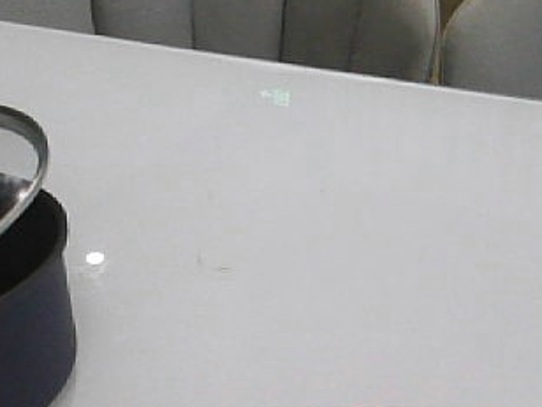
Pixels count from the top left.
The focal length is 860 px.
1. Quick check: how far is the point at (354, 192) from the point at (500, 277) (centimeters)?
15.4 cm
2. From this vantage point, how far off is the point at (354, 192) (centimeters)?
68.1 cm
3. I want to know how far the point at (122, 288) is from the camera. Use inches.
22.3 in
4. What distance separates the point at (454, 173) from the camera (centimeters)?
71.0 cm
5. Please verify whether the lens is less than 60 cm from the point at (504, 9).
No
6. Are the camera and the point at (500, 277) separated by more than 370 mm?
Yes
